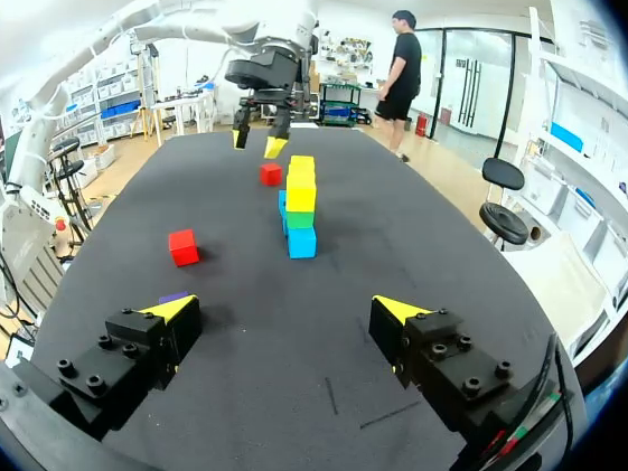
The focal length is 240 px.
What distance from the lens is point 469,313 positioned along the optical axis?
9.03 inches

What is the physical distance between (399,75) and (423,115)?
10.040 feet

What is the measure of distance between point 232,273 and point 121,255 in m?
0.169

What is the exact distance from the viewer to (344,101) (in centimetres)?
386.5

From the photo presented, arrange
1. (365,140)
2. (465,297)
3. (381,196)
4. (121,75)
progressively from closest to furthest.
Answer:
(465,297) < (381,196) < (365,140) < (121,75)

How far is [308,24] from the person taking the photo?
280mm

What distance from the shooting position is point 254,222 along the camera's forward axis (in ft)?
1.088

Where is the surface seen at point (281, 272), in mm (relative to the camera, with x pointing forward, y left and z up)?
(265, 36, -42)

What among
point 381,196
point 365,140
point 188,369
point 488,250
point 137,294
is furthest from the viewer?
point 365,140

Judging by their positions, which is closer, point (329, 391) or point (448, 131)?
point (329, 391)

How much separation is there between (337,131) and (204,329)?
2.388 ft

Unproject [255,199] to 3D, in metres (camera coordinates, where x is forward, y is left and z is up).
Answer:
(0.379, 0.096, 0.059)

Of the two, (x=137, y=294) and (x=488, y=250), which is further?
(x=488, y=250)

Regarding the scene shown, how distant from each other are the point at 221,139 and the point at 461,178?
3.013m

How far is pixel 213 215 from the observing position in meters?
0.335

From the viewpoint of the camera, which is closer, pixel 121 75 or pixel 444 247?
pixel 444 247

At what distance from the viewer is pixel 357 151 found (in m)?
0.604

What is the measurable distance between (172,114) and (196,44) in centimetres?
137.6

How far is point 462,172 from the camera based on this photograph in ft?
9.073

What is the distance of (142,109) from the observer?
2882 mm

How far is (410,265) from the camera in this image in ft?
0.947

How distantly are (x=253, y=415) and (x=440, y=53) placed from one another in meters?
5.045

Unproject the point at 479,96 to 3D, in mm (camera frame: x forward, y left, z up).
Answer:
(2653, -2794, 2157)
